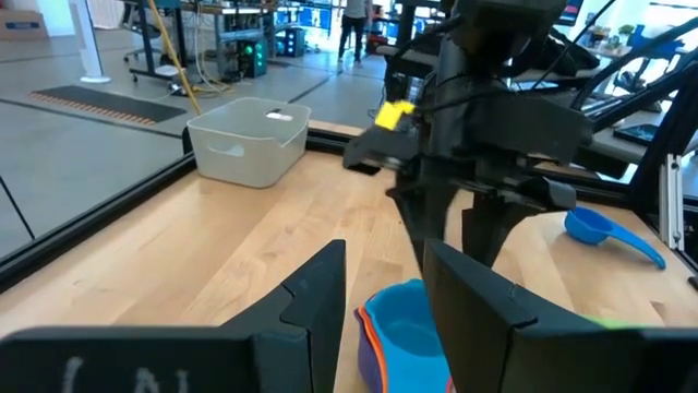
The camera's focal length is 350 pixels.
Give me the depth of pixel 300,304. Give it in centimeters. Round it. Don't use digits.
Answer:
seven centimetres
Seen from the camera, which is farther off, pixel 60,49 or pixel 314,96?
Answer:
pixel 60,49
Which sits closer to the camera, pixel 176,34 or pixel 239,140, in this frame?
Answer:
pixel 239,140
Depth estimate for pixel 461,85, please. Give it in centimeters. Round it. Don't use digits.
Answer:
twenty-five centimetres
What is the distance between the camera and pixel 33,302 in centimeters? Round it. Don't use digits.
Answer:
thirty-one centimetres
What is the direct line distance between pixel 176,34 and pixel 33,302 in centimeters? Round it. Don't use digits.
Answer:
four hundred sixty-four centimetres
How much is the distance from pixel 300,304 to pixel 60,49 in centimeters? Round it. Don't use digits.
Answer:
six hundred sixty-four centimetres
